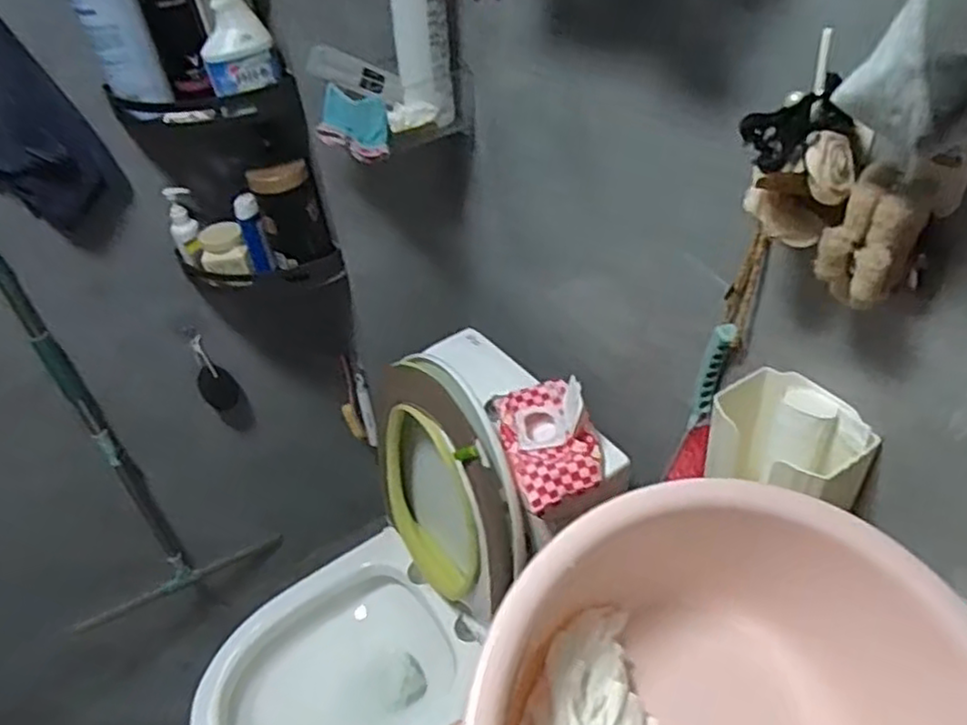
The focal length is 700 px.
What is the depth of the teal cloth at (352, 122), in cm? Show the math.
Endpoints: (327, 83), (387, 156)
Physical size ≈ 12.7 cm
Apparent size = √((387 − 327)² + (156 − 83)²) = 94 px
Distance = focal length × physical size ÷ apparent size = 700 × 12.7 ÷ 94 = 94.6 cm
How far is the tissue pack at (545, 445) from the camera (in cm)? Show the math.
Endpoints: (530, 386), (571, 498)
Physical size ≈ 15.4 cm
Apparent size = √((571 − 530)² + (498 − 386)²) = 119 px
Distance = focal length × physical size ÷ apparent size = 700 × 15.4 ÷ 119 = 90.6 cm
